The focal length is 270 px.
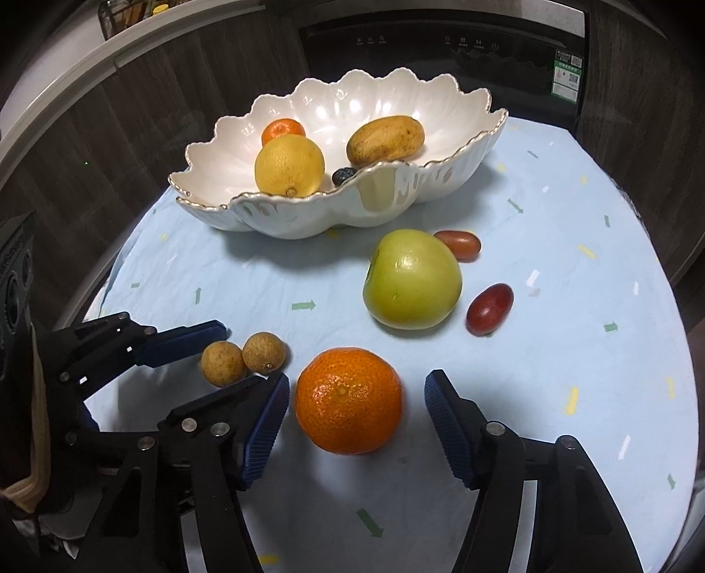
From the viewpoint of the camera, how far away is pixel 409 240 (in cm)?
11.6

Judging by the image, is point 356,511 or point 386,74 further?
point 386,74

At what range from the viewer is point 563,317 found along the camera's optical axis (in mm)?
123

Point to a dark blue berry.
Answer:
(344, 175)

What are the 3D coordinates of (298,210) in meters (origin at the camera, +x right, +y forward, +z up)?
(-0.029, 0.125, 0.045)

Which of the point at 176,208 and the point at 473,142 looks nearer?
the point at 473,142

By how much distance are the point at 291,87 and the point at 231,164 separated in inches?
19.50

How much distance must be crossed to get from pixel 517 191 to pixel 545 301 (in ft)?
0.357

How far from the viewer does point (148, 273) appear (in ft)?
0.678

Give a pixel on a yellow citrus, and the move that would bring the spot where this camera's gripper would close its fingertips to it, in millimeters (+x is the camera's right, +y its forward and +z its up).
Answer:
[290,164], offset (-46, 34, 130)

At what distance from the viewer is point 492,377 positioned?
4.61 inches

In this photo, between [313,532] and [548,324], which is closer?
[313,532]

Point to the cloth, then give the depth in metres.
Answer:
[551, 353], 0.115 metres

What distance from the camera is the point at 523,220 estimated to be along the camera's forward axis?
0.546ft

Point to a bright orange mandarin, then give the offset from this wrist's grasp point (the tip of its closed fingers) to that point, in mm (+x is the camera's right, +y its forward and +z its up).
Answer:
(349,400), offset (-4, -37, 2)

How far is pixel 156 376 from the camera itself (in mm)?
147

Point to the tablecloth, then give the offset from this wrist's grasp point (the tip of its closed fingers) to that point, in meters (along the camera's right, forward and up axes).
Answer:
[551,273], offset (0.122, 0.010, 0.055)

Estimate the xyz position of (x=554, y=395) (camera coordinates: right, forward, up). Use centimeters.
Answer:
(9.9, 10.3, -4.6)

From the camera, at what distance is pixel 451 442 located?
8.0 cm

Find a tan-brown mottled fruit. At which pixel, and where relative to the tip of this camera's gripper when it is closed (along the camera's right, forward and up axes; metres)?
(386,140), offset (0.023, 0.063, 0.169)

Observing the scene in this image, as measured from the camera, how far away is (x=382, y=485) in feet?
0.326

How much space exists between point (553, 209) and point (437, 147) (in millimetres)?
119

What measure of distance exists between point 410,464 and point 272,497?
6.8cm
